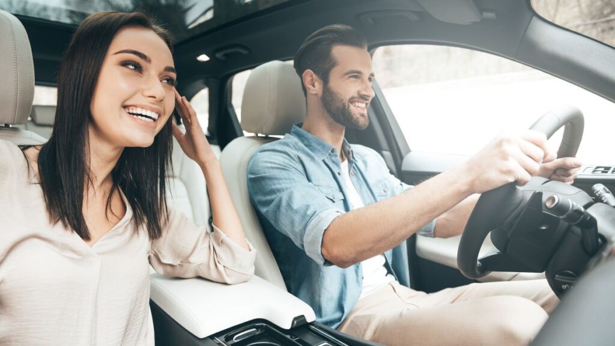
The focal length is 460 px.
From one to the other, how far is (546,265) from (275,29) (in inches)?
46.2

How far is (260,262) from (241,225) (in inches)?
4.7

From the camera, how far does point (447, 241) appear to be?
5.10 ft

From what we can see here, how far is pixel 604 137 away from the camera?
117cm

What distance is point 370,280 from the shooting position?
1.25 m

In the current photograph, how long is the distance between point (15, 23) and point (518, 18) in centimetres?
115

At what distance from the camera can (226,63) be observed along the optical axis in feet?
6.90

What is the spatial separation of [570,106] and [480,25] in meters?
0.36

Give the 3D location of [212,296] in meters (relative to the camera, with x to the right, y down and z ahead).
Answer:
(-0.22, 0.28, 1.06)

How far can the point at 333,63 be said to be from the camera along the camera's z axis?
4.30 ft

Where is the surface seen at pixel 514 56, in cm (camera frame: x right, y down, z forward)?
(51, -29, 113)

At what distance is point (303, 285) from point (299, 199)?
0.85ft

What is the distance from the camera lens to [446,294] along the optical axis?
1.27m

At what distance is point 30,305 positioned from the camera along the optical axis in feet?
2.52

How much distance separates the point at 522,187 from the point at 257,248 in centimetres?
67

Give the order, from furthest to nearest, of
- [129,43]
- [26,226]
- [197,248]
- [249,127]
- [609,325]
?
1. [249,127]
2. [197,248]
3. [129,43]
4. [26,226]
5. [609,325]

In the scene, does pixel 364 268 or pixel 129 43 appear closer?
pixel 129 43

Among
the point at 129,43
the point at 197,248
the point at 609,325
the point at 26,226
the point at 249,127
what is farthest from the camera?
the point at 249,127

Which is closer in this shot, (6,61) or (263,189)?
(6,61)

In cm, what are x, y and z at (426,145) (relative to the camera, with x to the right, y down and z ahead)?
(44, -10, 171)

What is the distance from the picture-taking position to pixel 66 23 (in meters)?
1.81

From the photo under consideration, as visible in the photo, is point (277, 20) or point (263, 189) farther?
point (277, 20)

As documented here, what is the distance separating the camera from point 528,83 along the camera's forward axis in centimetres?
118
